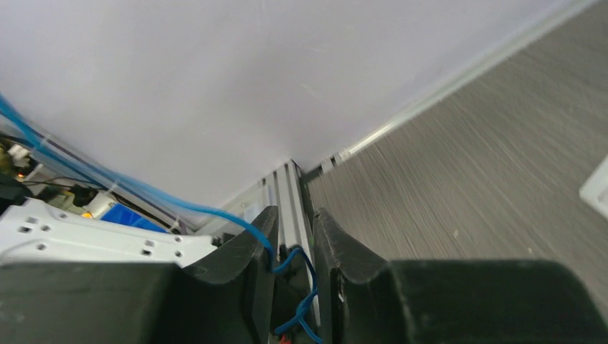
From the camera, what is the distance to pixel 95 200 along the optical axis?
0.568 m

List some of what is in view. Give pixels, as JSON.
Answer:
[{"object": "blue cable", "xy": [216, 211]}]

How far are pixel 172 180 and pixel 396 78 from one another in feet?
1.567

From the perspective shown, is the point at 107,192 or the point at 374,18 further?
the point at 107,192

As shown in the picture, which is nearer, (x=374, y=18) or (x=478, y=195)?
(x=478, y=195)

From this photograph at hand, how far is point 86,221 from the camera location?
298 millimetres

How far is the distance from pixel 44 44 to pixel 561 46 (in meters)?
0.718

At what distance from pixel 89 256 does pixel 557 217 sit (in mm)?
436

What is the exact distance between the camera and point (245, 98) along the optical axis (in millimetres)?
544

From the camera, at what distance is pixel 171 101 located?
0.527 metres

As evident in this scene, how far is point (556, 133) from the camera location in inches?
13.47

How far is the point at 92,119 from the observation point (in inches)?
20.74

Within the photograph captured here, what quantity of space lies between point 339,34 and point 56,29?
41.4cm

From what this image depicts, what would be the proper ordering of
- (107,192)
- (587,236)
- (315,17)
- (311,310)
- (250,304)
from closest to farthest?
(250,304)
(587,236)
(311,310)
(315,17)
(107,192)

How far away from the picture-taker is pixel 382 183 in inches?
17.91

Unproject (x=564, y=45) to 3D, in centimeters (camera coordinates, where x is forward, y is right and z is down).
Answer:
(40.5, 34.9, -17.2)

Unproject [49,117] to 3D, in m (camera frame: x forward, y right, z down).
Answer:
(0.512, -0.418, -0.098)

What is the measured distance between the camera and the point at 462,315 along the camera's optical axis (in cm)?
3.0
